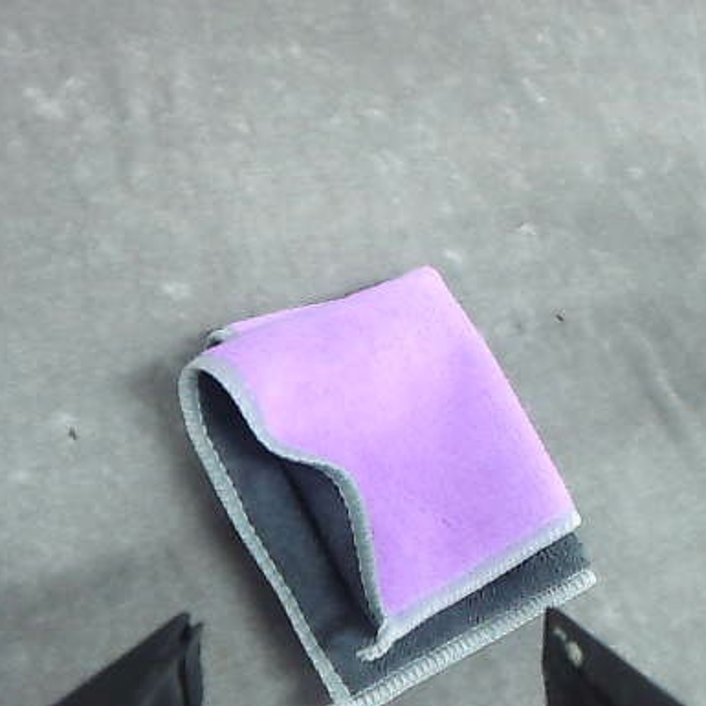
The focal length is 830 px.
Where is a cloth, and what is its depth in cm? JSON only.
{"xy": [391, 470], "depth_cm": 28.1}
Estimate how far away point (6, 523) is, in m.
0.254
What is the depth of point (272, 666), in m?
0.265
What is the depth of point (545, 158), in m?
0.422
